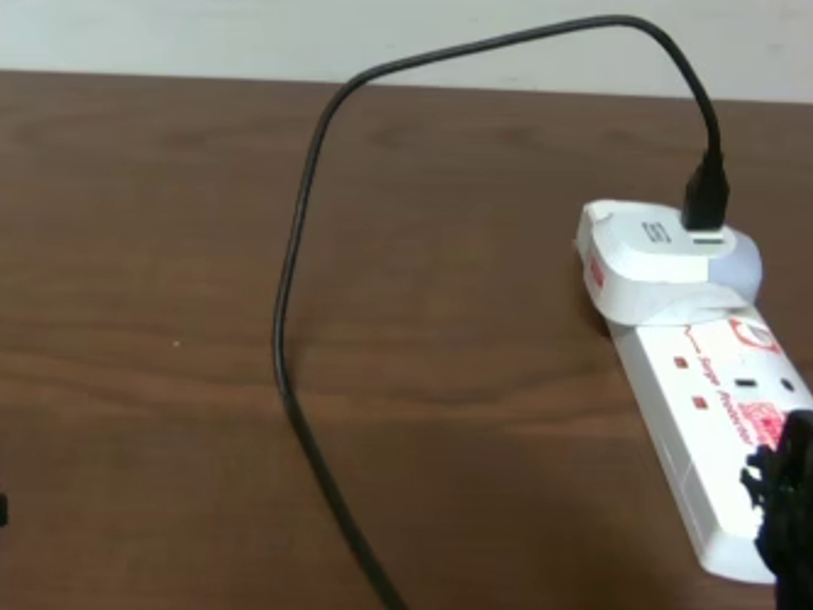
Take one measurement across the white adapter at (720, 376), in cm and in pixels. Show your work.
Real span ≈ 6.2 cm
Opposite edges: (640, 409), (782, 351)
Apparent span = √((782 - 640)² + (409 - 351)²) = 153 px
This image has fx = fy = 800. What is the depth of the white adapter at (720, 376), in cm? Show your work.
Distance = focal length · real span / apparent span = 800 · 6.2 / 153 = 32.4 cm
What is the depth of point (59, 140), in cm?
52.4
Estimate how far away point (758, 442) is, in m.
0.278
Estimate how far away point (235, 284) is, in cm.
39.4
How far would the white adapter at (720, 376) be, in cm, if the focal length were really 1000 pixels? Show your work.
Distance = focal length · real span / apparent span = 1000 · 6.2 / 153 = 40.5 cm
